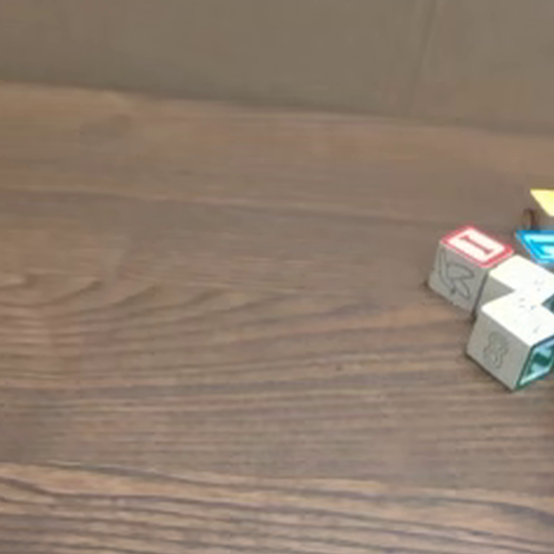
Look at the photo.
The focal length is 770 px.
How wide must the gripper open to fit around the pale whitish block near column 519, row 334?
4.1 cm
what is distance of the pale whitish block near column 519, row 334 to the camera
34.9 cm
